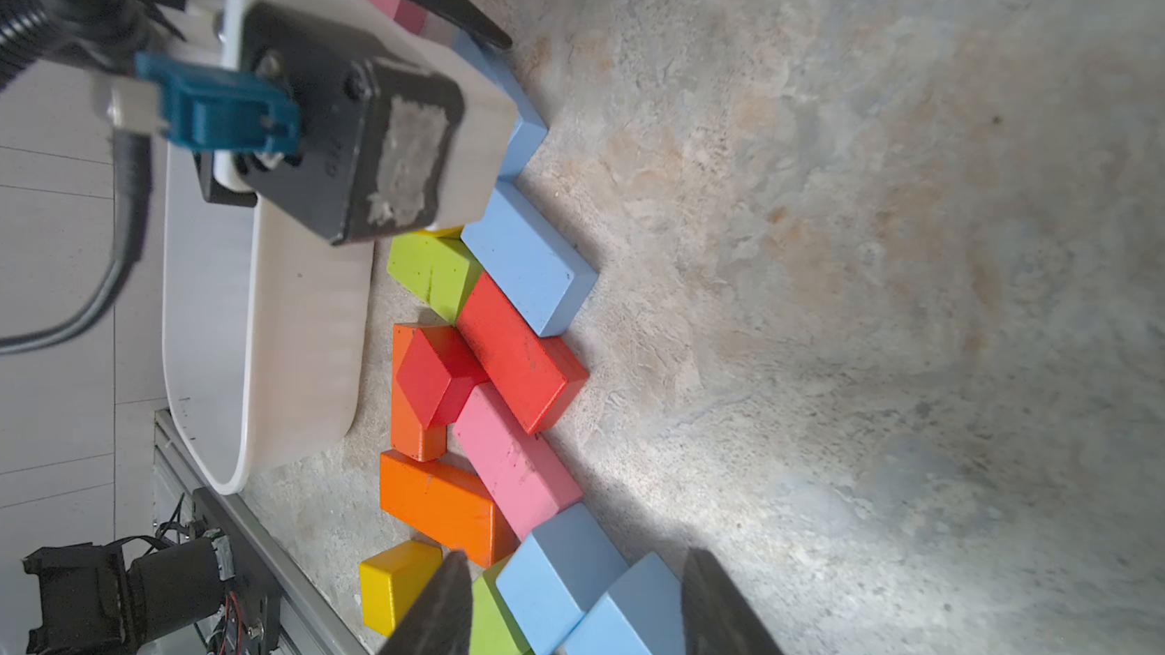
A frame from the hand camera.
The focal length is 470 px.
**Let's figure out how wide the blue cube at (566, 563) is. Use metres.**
0.03

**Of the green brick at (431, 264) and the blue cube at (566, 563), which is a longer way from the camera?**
green brick

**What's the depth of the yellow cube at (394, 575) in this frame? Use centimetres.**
22

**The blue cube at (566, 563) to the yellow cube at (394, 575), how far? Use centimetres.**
11

